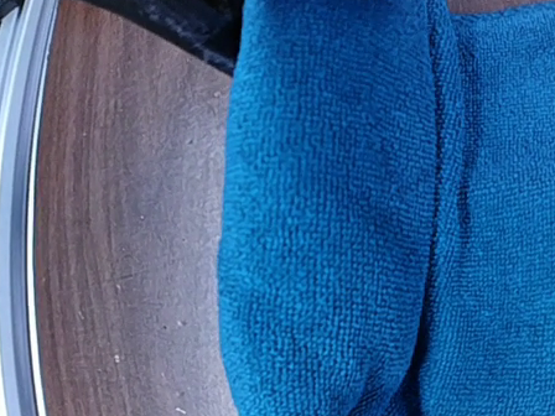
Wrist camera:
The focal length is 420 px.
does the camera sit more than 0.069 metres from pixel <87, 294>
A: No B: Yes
B
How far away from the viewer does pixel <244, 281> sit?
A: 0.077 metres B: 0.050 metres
A
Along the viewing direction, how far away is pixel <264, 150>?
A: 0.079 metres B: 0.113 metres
A
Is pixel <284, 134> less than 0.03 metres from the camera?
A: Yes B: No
B
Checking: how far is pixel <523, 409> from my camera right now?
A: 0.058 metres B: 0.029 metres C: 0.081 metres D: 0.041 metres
C
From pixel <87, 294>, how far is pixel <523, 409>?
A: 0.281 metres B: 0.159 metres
B
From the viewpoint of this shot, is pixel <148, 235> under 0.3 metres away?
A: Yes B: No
A
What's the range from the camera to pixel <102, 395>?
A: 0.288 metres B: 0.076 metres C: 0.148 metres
C
